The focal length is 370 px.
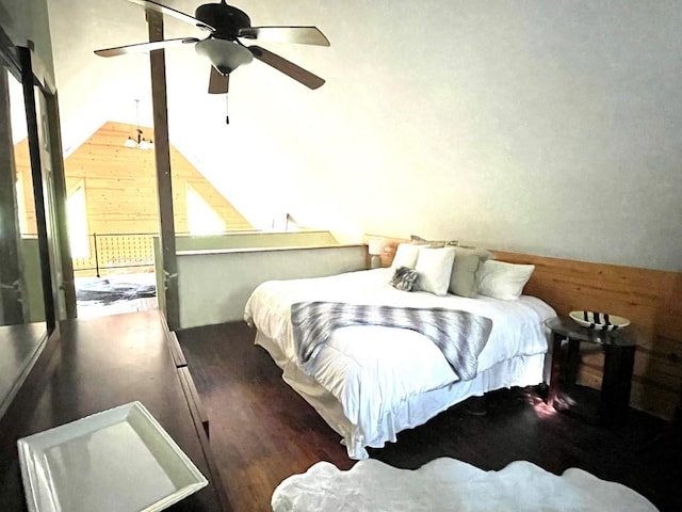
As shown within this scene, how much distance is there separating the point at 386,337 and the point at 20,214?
5.59 ft

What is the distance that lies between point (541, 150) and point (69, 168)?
8.13 meters

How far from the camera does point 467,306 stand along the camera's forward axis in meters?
2.73

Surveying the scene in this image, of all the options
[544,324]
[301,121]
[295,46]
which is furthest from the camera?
[301,121]

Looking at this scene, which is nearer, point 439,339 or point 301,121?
point 439,339

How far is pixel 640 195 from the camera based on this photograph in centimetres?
223

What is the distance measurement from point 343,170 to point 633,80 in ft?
9.77

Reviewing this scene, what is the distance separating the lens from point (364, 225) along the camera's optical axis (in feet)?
17.1

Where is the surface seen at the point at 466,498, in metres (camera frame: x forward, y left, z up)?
(1.68, -0.56, -1.09)

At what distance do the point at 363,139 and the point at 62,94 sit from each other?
317 cm

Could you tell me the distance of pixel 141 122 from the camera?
7.38 m

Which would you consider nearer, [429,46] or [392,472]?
[392,472]

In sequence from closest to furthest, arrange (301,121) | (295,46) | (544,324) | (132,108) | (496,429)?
(496,429) < (544,324) < (295,46) < (301,121) < (132,108)

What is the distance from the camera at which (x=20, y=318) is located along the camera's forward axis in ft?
3.92

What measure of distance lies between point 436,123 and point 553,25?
3.74 feet

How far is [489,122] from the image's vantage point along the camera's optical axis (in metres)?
2.57

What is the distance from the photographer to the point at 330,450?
2035mm

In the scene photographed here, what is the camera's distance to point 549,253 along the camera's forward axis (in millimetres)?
3109

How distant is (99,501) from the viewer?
640mm

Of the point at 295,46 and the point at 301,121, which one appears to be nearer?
the point at 295,46

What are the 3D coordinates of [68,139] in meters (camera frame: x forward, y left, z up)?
(5.83, 4.26, 1.83)

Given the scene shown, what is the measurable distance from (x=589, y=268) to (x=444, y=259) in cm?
106

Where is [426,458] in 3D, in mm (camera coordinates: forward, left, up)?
(2006, -462, -1088)
